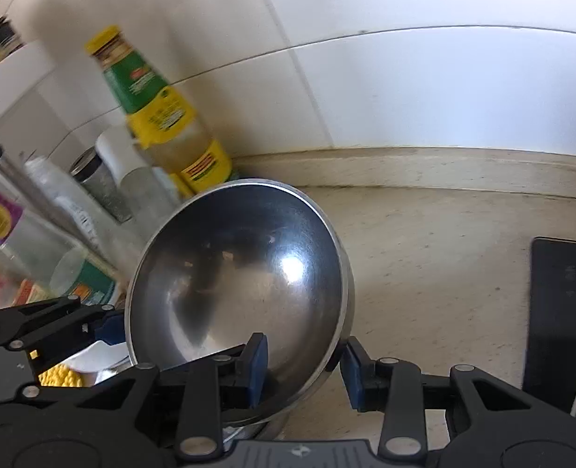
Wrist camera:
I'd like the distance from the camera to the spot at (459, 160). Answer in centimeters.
approx. 31.2 cm
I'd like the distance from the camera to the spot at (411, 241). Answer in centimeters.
approx. 30.8 cm
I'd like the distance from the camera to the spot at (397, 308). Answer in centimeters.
approx. 27.0 cm
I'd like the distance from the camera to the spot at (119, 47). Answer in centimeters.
approx. 27.0 cm
